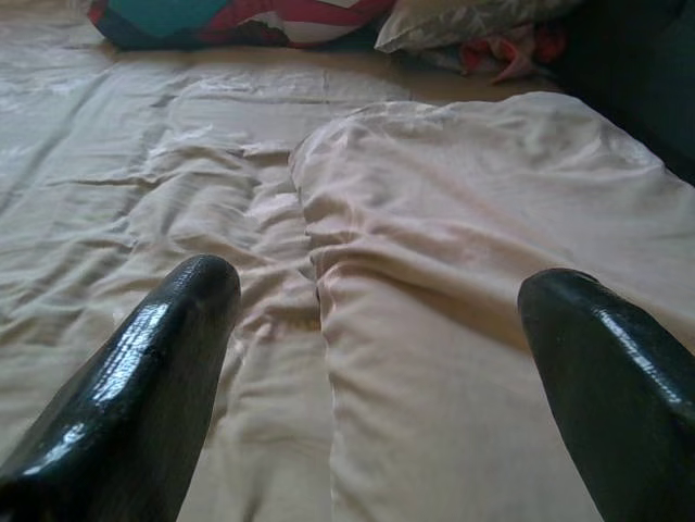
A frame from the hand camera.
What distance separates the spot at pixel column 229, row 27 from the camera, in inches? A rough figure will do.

35 inches

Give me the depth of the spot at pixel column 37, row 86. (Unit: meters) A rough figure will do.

0.75 meters

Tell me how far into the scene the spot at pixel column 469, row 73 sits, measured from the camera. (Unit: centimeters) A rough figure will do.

87 centimeters

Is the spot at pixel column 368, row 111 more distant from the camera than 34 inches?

No

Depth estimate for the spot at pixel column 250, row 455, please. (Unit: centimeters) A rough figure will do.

31 centimeters

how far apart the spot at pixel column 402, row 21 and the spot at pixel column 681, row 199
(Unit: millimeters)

580 millimeters

